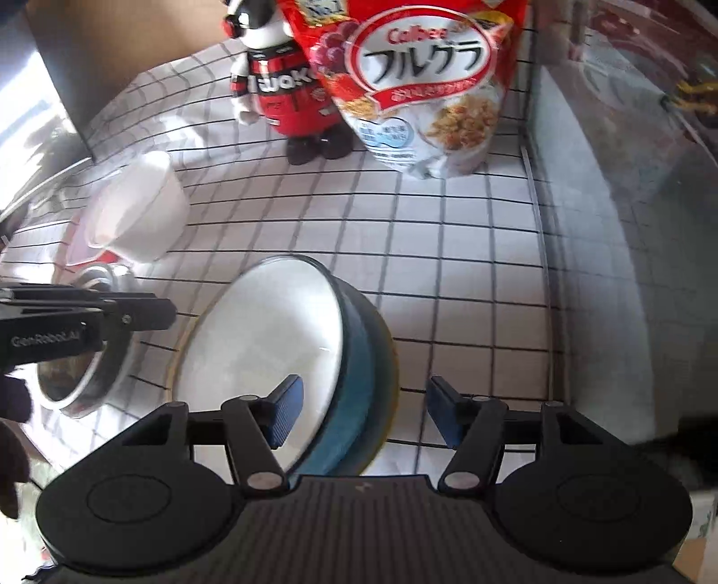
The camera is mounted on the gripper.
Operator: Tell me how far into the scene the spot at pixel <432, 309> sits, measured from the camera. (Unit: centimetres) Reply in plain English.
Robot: Along the camera's viewing axis, the spot at pixel <432, 309> is 27 cm out.
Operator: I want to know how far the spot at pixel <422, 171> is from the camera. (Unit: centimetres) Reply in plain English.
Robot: The range from the camera to the spot at pixel <422, 171> is 33 cm.
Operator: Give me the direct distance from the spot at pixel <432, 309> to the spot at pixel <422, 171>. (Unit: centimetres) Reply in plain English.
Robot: From the spot at pixel <432, 309> to the spot at pixel <422, 171> it is 15 cm.
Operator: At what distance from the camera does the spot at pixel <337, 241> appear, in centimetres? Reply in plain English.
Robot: Measured from the camera, the spot at pixel <337, 241> is 32 cm away.
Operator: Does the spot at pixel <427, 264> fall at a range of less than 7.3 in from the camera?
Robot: no
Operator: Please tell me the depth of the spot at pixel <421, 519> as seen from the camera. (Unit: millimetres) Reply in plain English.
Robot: The distance from the camera to the spot at pixel <421, 519> is 47 mm.
